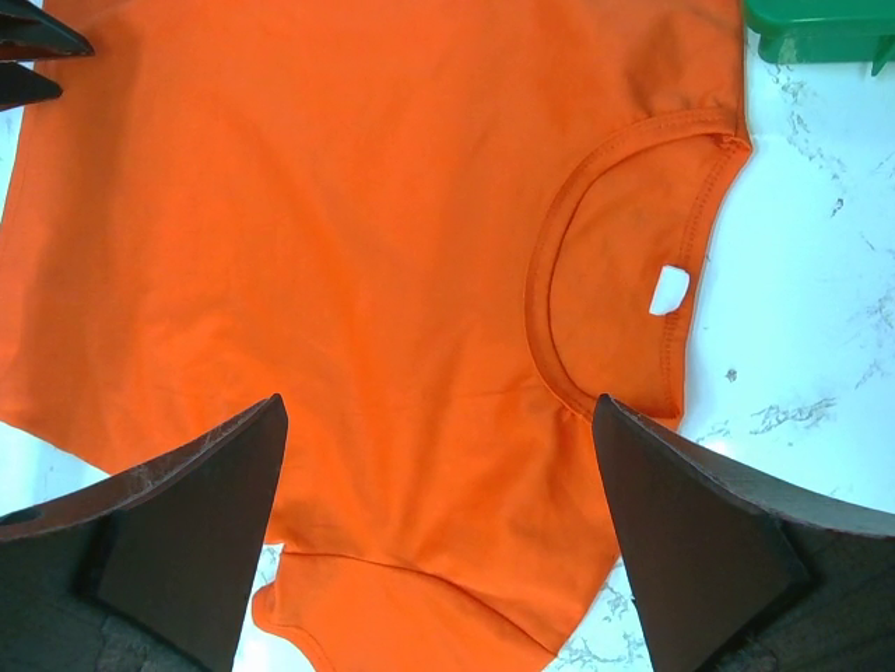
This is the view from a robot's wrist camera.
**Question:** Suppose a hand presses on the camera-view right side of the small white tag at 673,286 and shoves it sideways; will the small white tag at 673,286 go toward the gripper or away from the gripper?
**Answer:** Toward the gripper.

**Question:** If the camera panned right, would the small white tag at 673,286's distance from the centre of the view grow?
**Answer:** No.

